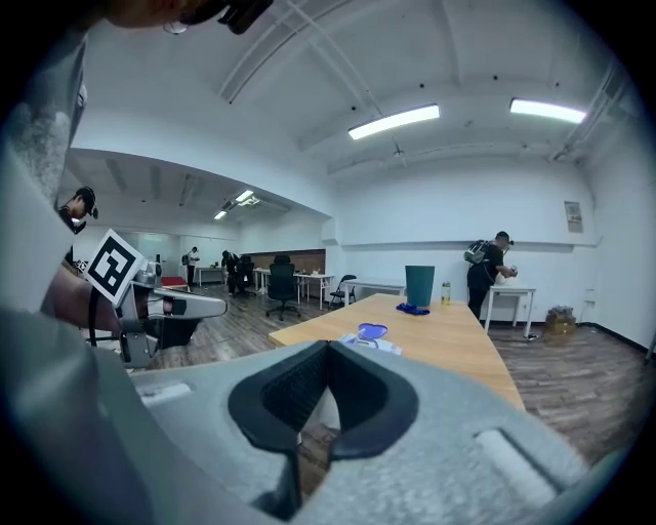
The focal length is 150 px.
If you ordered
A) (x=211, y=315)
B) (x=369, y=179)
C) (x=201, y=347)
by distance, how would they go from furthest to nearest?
1. (x=369, y=179)
2. (x=201, y=347)
3. (x=211, y=315)

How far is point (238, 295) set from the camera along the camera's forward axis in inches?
158.77

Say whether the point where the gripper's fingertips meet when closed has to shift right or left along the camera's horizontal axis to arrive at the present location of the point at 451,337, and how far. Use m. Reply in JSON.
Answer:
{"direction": "right", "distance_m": 0.492}

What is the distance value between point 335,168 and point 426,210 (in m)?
2.099

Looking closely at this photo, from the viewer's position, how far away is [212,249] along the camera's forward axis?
5302 mm

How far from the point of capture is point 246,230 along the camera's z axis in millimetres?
6108

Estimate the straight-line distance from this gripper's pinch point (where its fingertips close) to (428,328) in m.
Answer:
0.721

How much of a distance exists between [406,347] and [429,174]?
10.556ft

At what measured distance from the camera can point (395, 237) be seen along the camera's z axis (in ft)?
9.463

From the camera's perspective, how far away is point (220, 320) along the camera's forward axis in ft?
7.328

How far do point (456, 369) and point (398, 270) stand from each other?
282.7 centimetres

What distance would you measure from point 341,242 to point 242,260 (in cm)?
267.0

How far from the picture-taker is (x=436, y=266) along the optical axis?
2537 millimetres

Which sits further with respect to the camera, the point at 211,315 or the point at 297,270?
the point at 297,270

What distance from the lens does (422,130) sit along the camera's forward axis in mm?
1875

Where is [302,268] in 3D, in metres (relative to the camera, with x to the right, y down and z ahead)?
(-0.792, 0.132, 4.305)

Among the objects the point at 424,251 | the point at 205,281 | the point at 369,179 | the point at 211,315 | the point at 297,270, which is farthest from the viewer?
the point at 205,281

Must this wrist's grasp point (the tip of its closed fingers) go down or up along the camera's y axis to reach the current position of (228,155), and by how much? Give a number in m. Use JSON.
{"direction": "up", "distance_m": 1.453}

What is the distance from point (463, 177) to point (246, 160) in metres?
3.587

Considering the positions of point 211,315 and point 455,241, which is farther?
point 455,241

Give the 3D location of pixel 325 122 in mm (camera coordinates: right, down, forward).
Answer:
(-92, -2326, 2027)

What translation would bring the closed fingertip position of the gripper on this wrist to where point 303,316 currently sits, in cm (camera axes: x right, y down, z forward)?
(-50.4, 94.6, 270.3)

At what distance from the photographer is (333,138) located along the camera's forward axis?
85.64 inches

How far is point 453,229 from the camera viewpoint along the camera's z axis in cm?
226.6

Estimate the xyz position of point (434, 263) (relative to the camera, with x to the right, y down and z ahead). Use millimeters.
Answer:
(1907, -9, 2556)

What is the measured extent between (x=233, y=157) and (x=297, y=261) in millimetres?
3139
